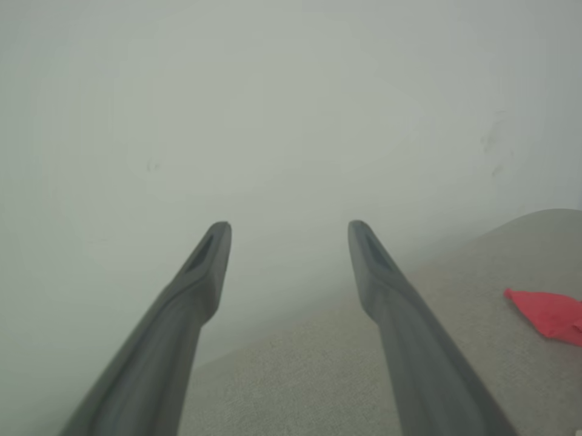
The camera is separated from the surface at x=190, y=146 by 46.9 centimeters.
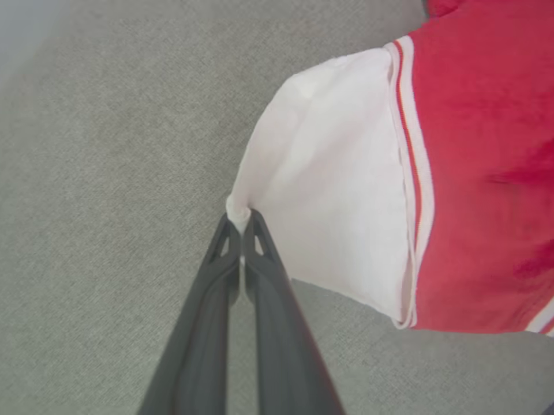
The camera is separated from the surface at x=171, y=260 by 19.6 centimeters.
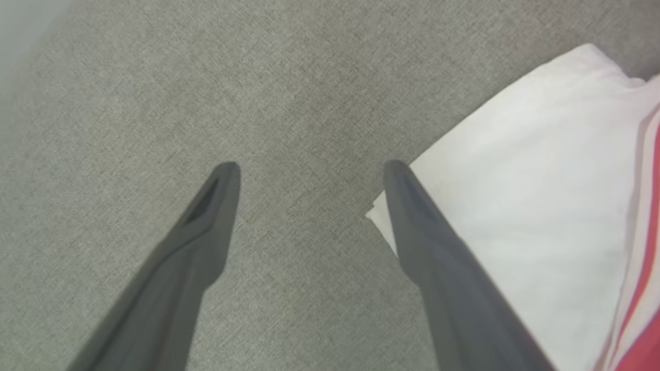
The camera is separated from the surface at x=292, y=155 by 19.2 centimeters.
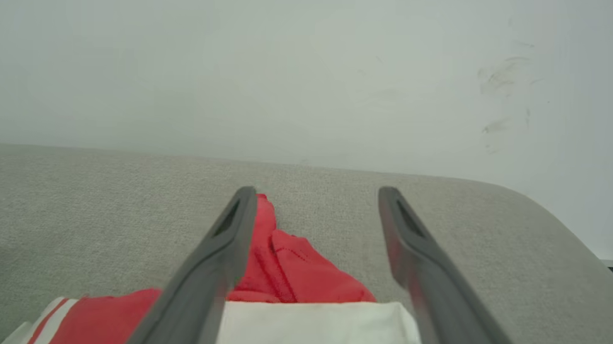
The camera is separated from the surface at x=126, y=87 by 57.6 centimeters.
